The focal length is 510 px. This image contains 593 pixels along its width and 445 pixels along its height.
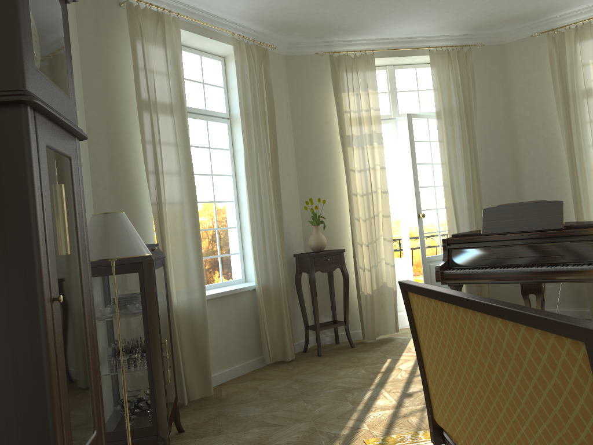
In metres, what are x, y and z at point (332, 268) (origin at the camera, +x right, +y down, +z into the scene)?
(0.40, 0.51, 5.73)

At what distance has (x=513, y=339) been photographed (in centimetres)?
153

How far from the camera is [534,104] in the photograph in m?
6.36

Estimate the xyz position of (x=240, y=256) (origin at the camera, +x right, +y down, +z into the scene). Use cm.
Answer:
(-62, 38, 570)

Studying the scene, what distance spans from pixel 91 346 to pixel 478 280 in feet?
12.3

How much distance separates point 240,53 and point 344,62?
1.39 meters

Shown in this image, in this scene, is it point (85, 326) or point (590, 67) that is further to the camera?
point (590, 67)

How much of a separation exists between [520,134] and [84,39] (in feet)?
16.8

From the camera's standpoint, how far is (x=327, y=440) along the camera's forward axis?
10.9 ft

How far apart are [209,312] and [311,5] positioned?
318cm

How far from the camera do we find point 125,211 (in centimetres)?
425

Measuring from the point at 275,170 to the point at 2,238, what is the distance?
4233mm

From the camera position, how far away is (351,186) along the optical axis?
611cm

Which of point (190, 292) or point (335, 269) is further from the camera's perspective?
point (335, 269)

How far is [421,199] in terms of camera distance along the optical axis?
21.1 feet

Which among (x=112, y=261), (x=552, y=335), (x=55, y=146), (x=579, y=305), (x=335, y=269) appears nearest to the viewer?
(x=552, y=335)

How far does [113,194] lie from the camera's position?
4.17 metres

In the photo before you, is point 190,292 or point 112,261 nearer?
point 112,261

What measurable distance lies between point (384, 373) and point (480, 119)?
3560 mm

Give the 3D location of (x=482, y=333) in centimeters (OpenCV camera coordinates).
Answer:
(63, 37, 173)

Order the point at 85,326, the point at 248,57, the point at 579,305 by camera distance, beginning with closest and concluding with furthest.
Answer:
the point at 85,326
the point at 248,57
the point at 579,305

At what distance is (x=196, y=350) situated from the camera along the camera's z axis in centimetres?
442

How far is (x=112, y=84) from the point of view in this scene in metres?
4.25
